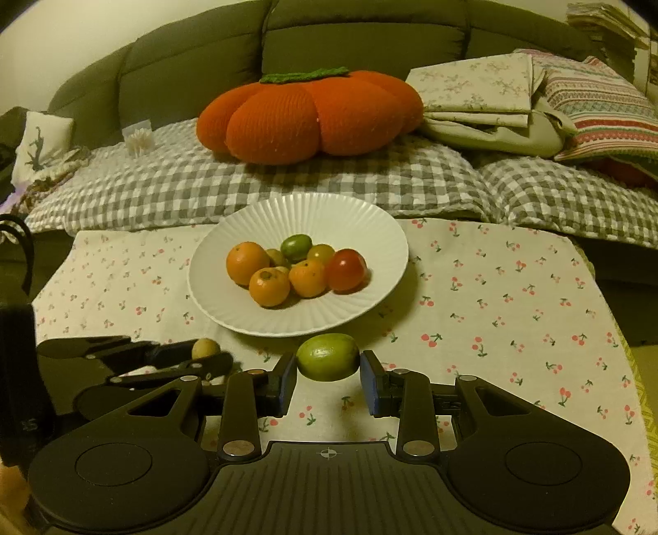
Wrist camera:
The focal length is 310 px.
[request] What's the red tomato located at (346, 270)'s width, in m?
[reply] It's about 0.036 meters across.
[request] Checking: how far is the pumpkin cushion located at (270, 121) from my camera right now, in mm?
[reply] It's about 330 millimeters away.
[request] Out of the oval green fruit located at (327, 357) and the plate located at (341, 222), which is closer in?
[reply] The oval green fruit is nearer.
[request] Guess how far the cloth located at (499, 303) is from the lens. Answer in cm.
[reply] 26.0 centimeters, roughly.
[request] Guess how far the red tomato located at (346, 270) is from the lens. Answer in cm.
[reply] Approximately 25.0 centimeters.
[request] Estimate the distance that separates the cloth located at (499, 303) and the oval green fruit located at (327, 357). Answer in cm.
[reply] Straight line: 20.6 centimeters.
